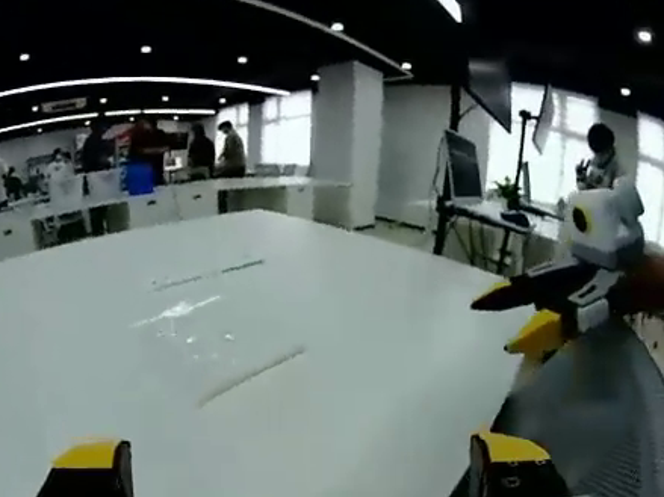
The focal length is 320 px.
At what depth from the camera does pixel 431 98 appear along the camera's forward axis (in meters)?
4.823

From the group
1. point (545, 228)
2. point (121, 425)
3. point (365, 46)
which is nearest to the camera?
point (121, 425)

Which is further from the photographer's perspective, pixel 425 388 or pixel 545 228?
pixel 545 228

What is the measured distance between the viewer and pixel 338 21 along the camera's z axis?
3268 millimetres

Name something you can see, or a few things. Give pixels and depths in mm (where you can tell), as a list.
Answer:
- white table (0, 387)
- resealable bag (200, 311): 481 mm

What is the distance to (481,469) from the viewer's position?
7.7 centimetres

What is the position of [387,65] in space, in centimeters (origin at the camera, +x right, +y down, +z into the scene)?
(100.0, -308.4, 470.2)

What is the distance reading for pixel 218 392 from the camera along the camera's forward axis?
30.7 centimetres

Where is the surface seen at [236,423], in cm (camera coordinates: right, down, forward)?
(-9.0, 16.8, 26.6)

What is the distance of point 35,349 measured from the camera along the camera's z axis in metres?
0.303

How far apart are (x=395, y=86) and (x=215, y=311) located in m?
5.700

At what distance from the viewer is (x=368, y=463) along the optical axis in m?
0.236

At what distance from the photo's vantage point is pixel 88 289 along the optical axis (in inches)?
20.44

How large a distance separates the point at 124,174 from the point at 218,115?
5085mm

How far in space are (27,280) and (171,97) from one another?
6905mm

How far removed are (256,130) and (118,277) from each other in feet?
21.850

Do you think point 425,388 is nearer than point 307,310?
Yes

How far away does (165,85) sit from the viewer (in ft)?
17.873
